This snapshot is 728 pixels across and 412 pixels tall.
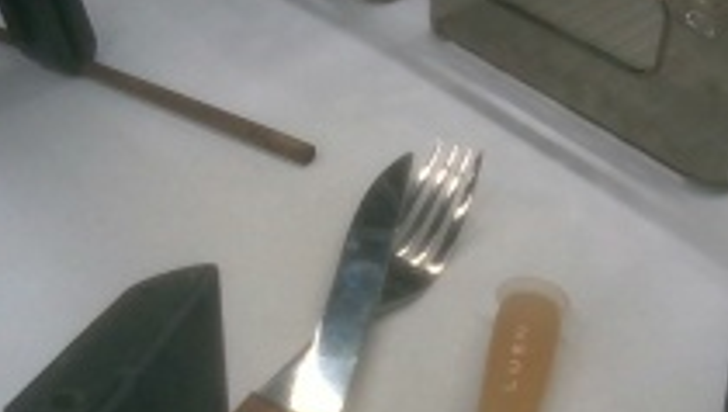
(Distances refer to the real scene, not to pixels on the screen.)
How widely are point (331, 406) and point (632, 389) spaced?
0.082m

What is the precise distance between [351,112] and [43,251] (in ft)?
0.399

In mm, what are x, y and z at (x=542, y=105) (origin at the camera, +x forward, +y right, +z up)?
(292, 70, 39)

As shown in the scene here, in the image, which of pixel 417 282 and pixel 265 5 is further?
pixel 265 5

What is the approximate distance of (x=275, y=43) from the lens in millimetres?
337

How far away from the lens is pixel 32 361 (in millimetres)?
223

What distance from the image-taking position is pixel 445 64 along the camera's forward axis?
31.8 cm

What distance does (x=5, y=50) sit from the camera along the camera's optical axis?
34.7 centimetres

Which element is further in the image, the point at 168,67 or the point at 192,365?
the point at 168,67

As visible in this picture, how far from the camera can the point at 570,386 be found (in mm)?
202

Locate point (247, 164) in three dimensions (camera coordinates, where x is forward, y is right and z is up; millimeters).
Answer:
(279, -42, 15)

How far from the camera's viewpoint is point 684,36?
22.7 cm

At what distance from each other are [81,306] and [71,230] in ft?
0.118

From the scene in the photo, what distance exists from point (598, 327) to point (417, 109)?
11.9 centimetres

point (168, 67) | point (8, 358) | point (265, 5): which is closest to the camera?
point (8, 358)

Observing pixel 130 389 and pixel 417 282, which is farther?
pixel 417 282

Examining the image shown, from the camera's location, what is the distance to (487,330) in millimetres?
218

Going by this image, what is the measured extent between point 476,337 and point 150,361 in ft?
0.504

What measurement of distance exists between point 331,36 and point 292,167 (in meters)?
0.088

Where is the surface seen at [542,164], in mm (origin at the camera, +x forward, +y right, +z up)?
(267, 64, 15)

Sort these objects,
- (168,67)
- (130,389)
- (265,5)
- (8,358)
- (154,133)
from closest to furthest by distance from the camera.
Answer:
1. (130,389)
2. (8,358)
3. (154,133)
4. (168,67)
5. (265,5)

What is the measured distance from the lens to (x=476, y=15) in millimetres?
304

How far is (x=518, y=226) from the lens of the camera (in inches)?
9.72
